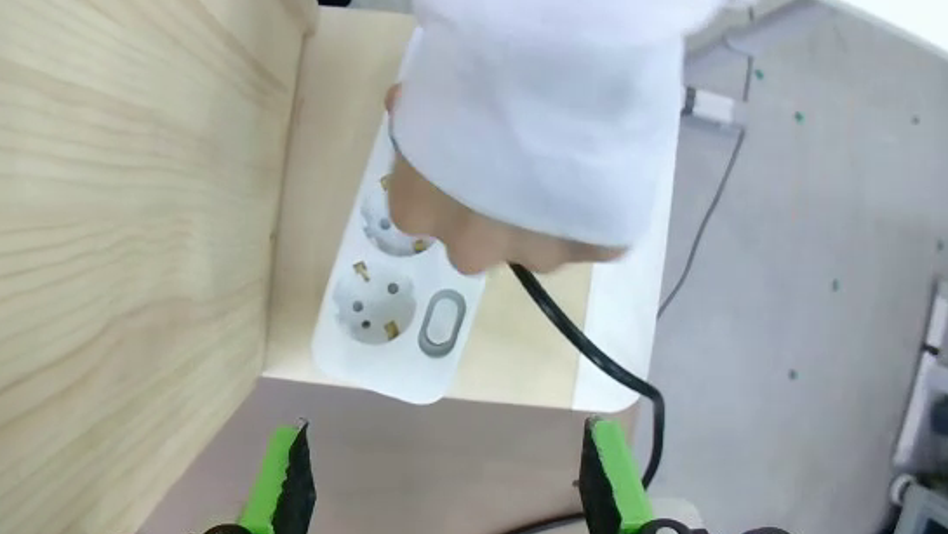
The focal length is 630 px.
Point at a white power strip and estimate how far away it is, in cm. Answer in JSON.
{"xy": [397, 315], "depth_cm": 28.9}
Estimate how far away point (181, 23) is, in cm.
14.9
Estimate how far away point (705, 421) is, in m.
1.352
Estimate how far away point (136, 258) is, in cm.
14.8
